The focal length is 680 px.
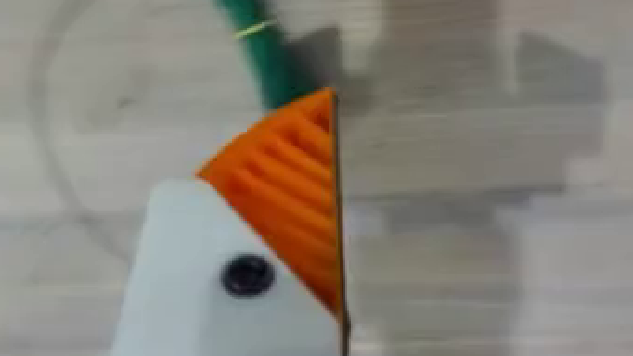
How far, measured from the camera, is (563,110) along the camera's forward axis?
0.374 meters

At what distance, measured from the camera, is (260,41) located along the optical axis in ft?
1.188

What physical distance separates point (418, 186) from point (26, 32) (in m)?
0.239

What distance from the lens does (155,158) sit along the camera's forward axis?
389mm

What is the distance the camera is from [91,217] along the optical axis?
395mm

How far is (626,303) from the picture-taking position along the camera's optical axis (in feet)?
1.272

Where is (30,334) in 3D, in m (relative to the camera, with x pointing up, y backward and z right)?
(-0.091, -0.407, -0.167)

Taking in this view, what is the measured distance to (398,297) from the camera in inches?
15.50

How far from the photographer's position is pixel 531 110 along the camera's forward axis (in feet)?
1.230

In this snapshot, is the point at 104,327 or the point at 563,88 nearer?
the point at 563,88

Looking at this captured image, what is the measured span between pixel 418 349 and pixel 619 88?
0.187 m

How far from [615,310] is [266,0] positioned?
26.5 cm

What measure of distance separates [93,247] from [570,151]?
0.911 feet

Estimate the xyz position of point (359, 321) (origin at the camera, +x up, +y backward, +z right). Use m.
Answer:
(-0.083, -0.397, 0.025)

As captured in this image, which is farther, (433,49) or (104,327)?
(104,327)

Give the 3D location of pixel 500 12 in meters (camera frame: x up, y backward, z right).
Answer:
(0.092, -0.368, 0.102)

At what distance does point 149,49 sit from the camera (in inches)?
14.97

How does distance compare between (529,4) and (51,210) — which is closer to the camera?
(529,4)

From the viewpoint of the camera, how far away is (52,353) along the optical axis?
1.338 ft

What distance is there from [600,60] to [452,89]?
83mm

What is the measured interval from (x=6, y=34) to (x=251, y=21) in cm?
14.1
